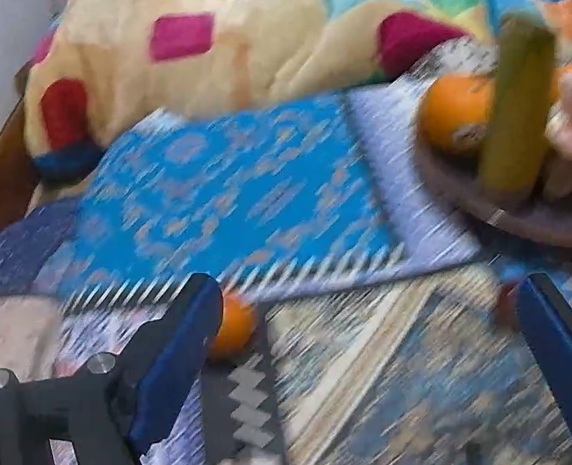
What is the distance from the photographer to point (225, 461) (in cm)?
16.4

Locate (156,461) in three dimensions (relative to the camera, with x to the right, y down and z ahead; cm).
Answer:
(-6.5, 10.8, 16.6)

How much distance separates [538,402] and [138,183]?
0.941 feet

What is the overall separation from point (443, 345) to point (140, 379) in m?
0.15

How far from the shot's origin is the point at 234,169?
0.29 meters

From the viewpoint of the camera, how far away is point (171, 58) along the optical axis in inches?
19.79

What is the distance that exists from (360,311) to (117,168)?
8.67 inches

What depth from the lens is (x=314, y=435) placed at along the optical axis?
0.17 m

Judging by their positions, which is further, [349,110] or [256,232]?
[349,110]

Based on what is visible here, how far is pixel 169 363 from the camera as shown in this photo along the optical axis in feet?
0.29

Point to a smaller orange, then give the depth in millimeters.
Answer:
(234, 326), 190 millimeters

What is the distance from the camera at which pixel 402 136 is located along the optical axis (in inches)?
11.45

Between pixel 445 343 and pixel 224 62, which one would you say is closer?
pixel 445 343

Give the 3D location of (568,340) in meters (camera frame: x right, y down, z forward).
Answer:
(0.056, 0.025, 0.069)

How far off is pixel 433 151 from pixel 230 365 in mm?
179

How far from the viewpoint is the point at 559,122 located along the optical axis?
0.20 metres

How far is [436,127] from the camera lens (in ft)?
0.79

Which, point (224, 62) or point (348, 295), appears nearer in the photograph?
point (348, 295)
